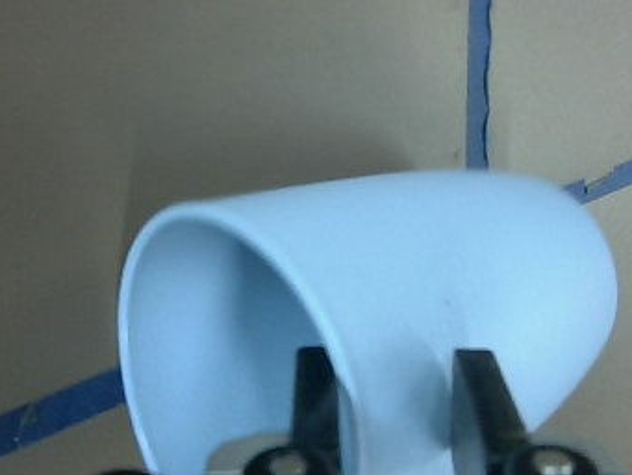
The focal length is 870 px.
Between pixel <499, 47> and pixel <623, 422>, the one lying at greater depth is pixel <623, 422>.
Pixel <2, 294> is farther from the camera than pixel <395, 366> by 1.2 inches.
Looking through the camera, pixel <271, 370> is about 8.5 inches away.
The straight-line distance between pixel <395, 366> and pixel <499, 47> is 5.2 inches.
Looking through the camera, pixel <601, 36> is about 11.1 inches away.
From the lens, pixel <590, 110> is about 11.3 inches away.
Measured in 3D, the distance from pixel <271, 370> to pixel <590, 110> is 5.8 inches.
